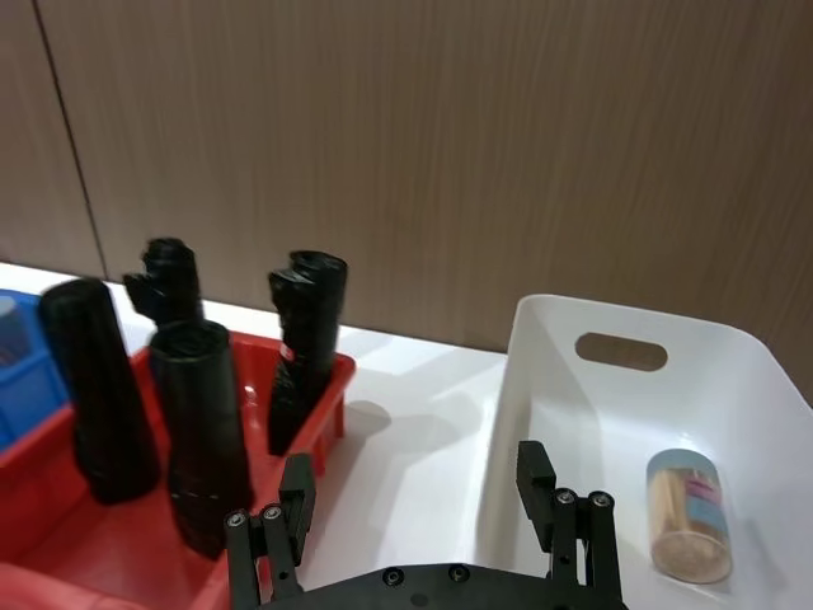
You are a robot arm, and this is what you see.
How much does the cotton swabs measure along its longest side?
8.7 cm.
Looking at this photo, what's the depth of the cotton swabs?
32.4 cm.
